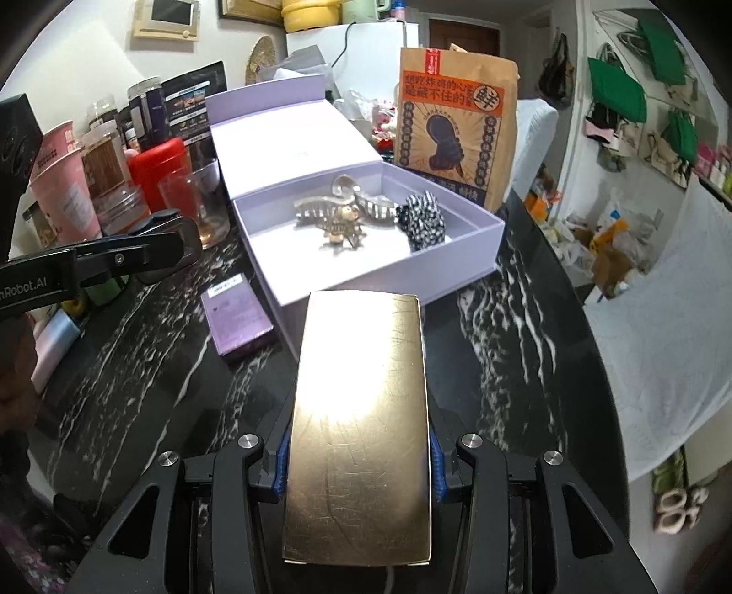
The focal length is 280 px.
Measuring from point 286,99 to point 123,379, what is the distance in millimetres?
501

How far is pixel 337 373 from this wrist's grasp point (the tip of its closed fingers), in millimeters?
39

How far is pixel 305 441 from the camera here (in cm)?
8.1

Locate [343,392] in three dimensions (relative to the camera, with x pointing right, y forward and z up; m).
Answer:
(-0.006, 0.091, -0.027)

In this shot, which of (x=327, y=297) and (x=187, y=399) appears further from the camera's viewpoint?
(x=187, y=399)

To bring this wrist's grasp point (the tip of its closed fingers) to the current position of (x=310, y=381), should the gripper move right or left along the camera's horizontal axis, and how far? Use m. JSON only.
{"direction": "left", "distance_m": 0.018}

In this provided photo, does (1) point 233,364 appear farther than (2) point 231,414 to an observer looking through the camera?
Yes

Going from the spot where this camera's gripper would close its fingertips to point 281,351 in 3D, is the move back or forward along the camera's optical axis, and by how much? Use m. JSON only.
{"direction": "forward", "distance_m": 0.088}

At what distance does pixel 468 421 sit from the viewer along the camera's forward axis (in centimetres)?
16.9

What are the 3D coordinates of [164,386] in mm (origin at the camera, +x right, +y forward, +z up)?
(-167, 193, -64)

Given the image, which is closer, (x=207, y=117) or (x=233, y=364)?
(x=233, y=364)

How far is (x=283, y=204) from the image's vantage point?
34.0 centimetres

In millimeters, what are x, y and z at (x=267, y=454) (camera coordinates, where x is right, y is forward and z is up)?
(-28, 74, -43)

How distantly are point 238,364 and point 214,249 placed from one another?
0.202 meters

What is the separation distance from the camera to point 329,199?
0.321 metres

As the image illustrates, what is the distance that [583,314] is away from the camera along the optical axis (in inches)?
9.03

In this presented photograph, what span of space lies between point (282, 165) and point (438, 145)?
0.687ft

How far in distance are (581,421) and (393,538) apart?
0.184 m

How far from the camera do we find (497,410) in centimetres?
17.2

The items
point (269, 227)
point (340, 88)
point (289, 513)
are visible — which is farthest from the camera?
point (340, 88)

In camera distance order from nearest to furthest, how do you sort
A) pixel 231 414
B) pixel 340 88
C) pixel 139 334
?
pixel 231 414 → pixel 139 334 → pixel 340 88

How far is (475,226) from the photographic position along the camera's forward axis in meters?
0.274

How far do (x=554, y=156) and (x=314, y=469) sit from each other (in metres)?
2.370

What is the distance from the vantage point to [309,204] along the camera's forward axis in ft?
1.083

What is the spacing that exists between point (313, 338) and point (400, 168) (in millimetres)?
326

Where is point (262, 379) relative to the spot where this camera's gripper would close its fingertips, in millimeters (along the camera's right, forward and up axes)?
(-75, 71, -14)

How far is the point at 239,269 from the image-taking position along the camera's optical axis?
0.973 feet
